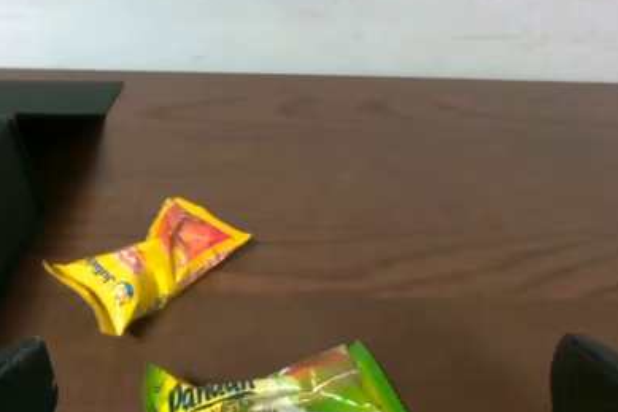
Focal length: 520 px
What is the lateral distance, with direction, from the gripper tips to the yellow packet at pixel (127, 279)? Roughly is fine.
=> 9 cm left
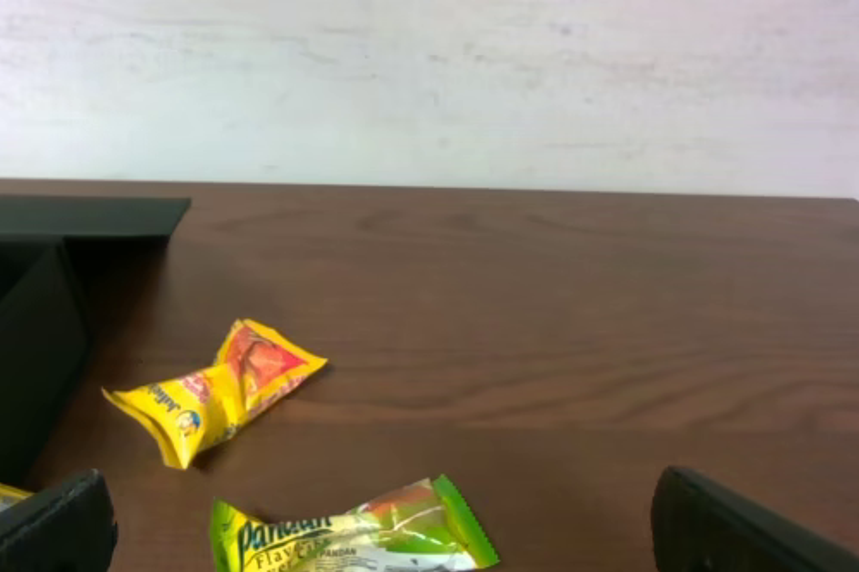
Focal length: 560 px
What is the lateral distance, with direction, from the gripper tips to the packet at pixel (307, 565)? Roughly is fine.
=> 3 cm left
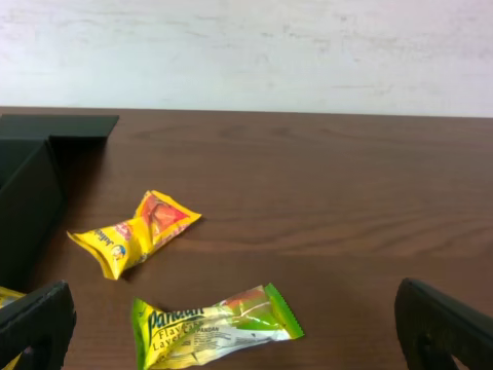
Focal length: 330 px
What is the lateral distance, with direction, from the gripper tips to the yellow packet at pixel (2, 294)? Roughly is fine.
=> 17 cm left
